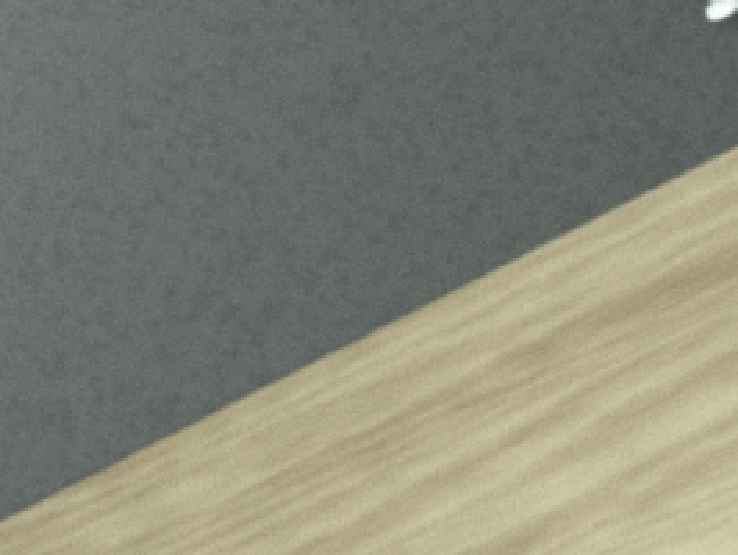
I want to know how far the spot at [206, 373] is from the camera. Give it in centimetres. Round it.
43
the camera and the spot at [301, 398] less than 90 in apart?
Yes
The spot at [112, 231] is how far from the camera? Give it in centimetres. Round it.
41
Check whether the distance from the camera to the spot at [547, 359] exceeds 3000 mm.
No
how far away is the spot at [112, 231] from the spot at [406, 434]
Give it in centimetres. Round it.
86
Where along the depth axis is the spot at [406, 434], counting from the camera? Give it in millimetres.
1246
